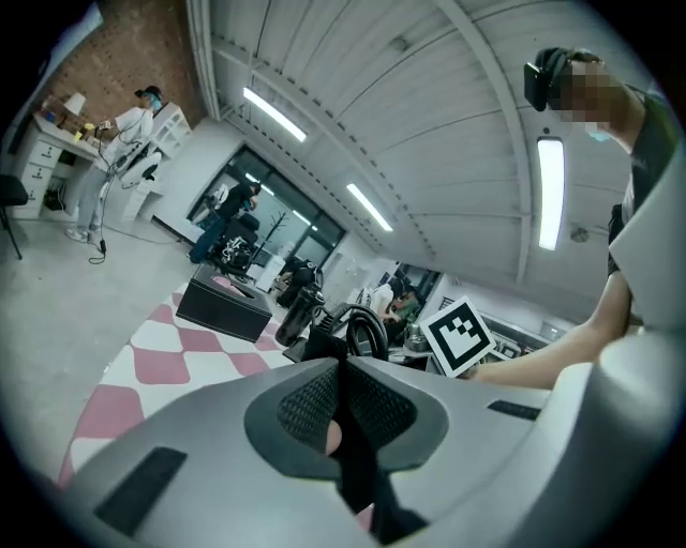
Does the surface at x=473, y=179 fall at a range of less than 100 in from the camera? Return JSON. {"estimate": true}
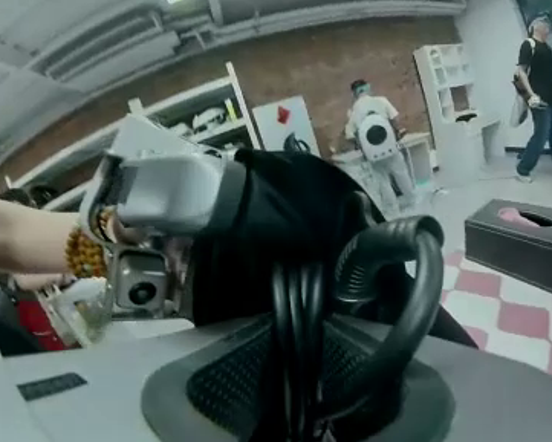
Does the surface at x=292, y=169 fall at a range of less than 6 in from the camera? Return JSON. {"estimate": true}
